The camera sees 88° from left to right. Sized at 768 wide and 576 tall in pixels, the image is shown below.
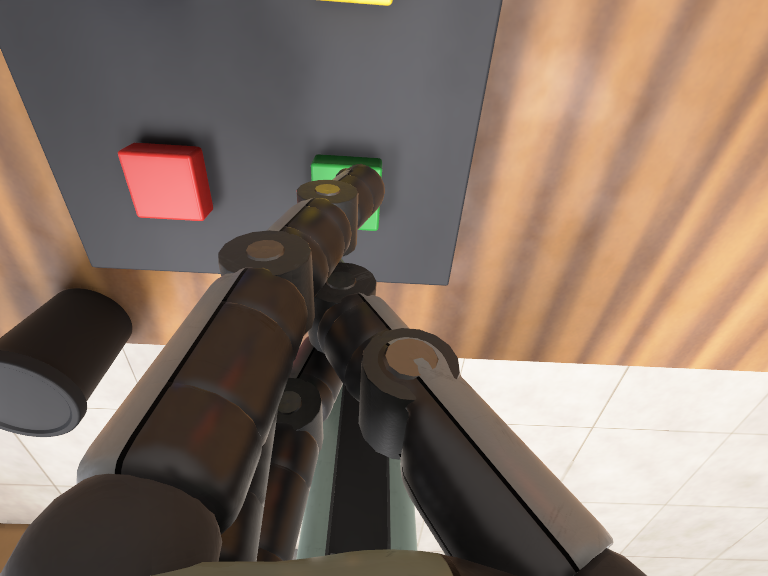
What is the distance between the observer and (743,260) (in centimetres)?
31.2

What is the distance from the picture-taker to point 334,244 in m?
0.092

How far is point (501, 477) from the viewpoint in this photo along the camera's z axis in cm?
6.4

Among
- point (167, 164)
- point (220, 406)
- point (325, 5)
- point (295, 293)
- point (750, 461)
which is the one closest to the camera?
point (220, 406)

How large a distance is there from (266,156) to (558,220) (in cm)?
20.7

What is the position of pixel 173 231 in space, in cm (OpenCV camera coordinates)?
(-13.2, -3.5, 25.0)

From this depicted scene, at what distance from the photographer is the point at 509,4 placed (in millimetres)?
218

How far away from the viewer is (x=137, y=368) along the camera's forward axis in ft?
4.742

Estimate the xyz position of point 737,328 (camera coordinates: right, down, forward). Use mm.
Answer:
(312, 36, 352)

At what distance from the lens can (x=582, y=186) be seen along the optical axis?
0.909 ft

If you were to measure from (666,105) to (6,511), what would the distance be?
9.973 ft

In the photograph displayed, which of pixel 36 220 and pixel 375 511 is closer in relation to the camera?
pixel 36 220

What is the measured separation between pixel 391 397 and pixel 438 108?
17.7cm

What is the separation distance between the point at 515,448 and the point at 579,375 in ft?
5.228

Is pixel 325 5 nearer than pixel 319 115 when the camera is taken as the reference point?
Yes

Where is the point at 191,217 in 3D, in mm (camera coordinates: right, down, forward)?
(-110, -40, 227)

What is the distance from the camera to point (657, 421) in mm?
1628

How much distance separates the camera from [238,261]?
0.074 metres

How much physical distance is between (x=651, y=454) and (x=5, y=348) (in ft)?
7.176

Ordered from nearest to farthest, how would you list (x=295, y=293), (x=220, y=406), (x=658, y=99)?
(x=220, y=406) < (x=295, y=293) < (x=658, y=99)

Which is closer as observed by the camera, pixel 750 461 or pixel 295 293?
pixel 295 293

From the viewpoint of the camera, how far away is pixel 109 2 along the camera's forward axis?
183mm

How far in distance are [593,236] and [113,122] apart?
0.318 m
